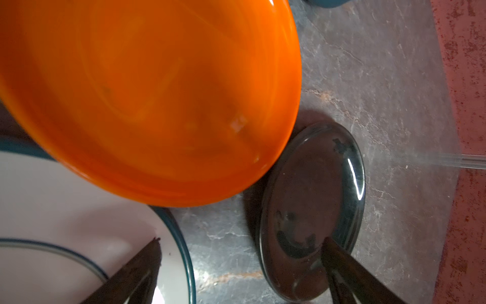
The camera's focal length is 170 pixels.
Q1. To bring the white plate @ (56, 210) to the orange plate @ (152, 91), is the motion to the right or to the left in the image?
A: right B: left
A1. A: right

Q2. robot gripper, avoid the orange plate @ (152, 91): which vertical image direction?
A: down B: up
A2. A: down

Q3. For the white plate @ (56, 210) to reach the orange plate @ (152, 91), which vertical direction in the image does it need to move?
A: up B: down
A3. A: up

